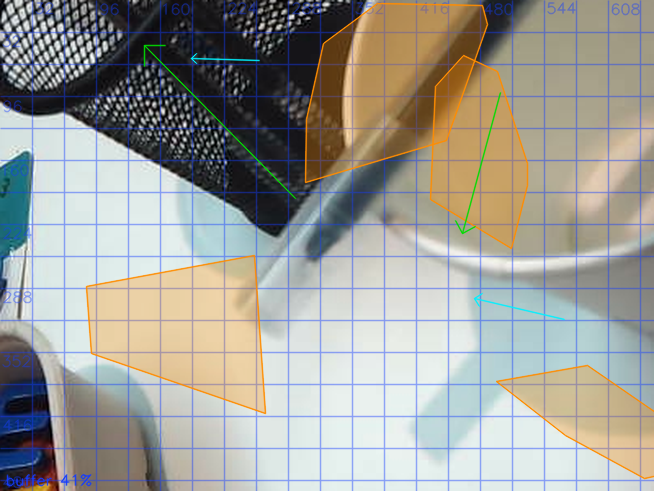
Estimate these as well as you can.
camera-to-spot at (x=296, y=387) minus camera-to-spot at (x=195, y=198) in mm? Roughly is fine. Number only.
-54
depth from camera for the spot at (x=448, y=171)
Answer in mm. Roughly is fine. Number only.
138
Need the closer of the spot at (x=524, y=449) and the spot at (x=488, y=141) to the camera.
spot at (x=488, y=141)
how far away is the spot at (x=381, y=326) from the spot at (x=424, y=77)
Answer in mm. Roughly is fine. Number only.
112
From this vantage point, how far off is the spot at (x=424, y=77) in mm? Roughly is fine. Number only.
105
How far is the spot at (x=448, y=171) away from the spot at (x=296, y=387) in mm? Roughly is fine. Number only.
102
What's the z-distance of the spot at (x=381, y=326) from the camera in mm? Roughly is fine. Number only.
207
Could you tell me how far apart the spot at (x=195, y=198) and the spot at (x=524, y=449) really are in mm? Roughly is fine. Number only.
149
